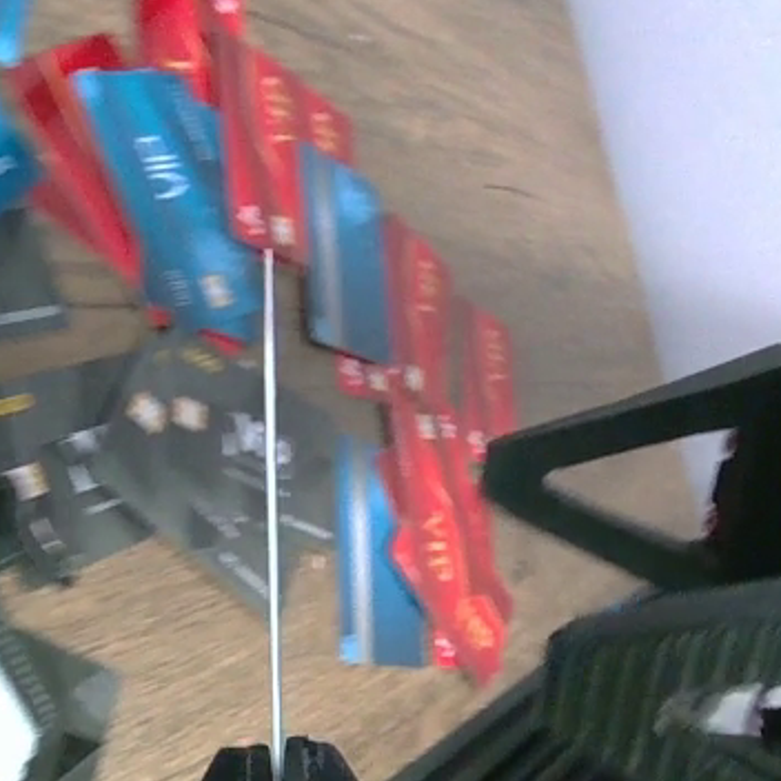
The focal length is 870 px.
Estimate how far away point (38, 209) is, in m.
0.241
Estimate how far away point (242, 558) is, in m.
0.276
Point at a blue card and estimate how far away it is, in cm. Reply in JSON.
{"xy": [158, 138], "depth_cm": 28.1}
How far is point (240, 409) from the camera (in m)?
0.289
